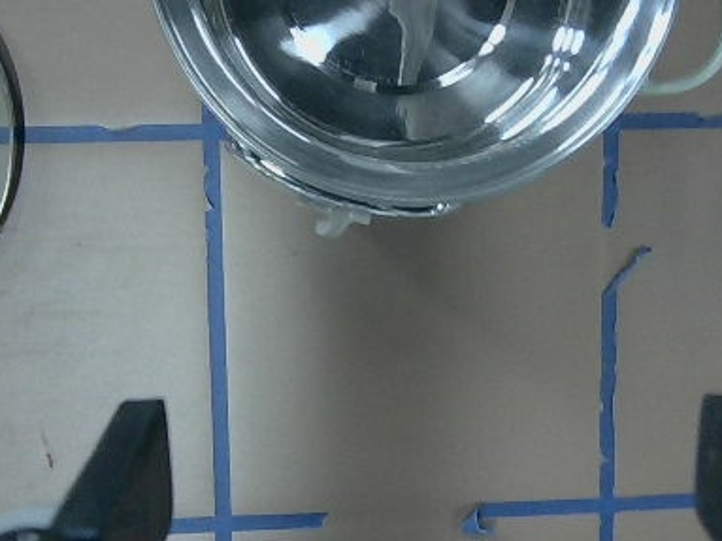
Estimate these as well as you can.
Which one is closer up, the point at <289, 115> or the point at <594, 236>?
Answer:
point at <289, 115>
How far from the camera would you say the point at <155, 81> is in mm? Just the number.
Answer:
501
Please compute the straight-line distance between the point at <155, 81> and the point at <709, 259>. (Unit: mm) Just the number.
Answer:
348
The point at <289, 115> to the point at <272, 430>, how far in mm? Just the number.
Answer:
209
